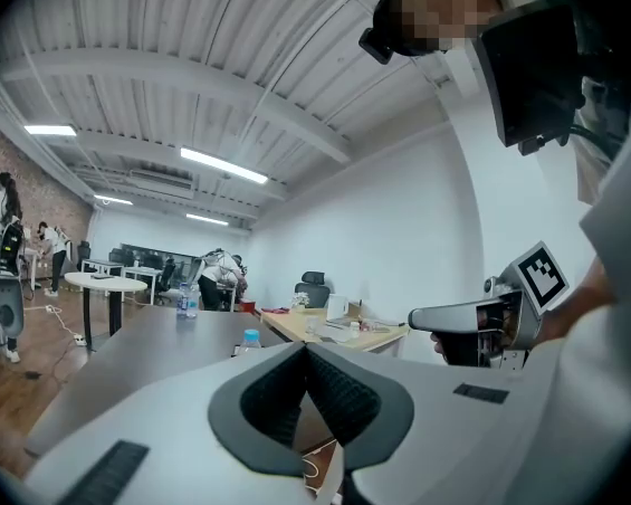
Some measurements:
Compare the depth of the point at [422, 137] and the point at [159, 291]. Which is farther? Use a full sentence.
As for the point at [422, 137] and the point at [159, 291], the farther away is the point at [159, 291].
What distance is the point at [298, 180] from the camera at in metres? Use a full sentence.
The depth at the point at [298, 180] is 3.37 meters.
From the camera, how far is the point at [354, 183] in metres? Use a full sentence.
The z-distance from the camera to the point at [354, 183] is 2.26 meters.
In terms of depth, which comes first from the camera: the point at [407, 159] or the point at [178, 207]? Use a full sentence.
Comparing the point at [407, 159] with the point at [178, 207], the nearer to the camera is the point at [407, 159].
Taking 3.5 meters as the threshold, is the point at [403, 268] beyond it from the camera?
No.
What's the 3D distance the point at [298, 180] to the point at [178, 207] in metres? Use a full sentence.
The vector from the point at [298, 180] to the point at [178, 207] has a length of 3.70 meters.
